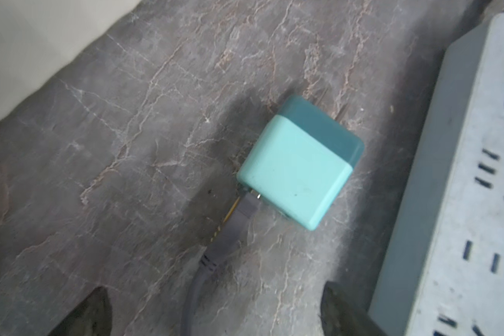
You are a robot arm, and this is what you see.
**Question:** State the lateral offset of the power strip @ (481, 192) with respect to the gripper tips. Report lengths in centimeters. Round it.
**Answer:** Right: 12 cm

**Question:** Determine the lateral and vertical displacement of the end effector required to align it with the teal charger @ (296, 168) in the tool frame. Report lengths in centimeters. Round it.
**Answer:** Right: 4 cm, up: 3 cm

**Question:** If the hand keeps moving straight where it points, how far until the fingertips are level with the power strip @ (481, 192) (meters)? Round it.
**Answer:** Around 0.03 m

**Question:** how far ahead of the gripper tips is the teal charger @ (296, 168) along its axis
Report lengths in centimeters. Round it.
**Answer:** Around 4 cm

